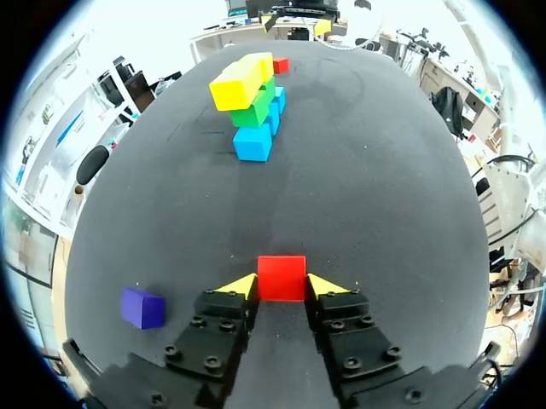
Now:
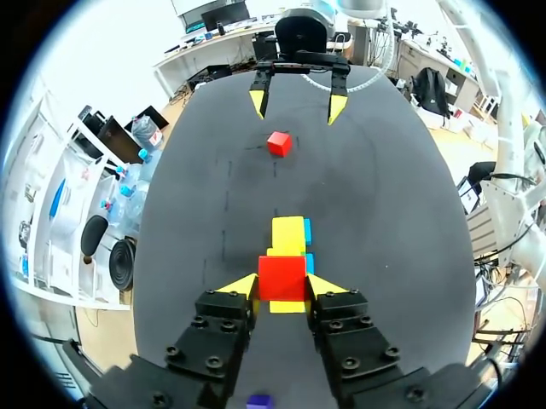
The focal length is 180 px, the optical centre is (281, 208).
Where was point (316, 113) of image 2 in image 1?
[317, 60]
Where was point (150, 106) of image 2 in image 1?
[178, 72]
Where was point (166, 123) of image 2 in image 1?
hidden
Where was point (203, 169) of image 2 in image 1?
[210, 79]
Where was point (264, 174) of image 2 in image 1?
hidden
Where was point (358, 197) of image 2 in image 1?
[339, 98]
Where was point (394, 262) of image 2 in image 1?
[376, 147]
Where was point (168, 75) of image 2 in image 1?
[202, 50]
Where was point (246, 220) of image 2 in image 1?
hidden
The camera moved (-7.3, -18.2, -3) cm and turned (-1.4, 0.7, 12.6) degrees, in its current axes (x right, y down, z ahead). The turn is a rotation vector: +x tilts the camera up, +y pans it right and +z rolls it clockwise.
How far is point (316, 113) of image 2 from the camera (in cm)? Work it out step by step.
In image 1: (317, 60)
Lens distortion: too large to triangulate
Depth: about 35.4 cm
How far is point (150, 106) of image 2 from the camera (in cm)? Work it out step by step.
In image 1: (178, 72)
Lens distortion: too large to triangulate
Depth: about 130.9 cm
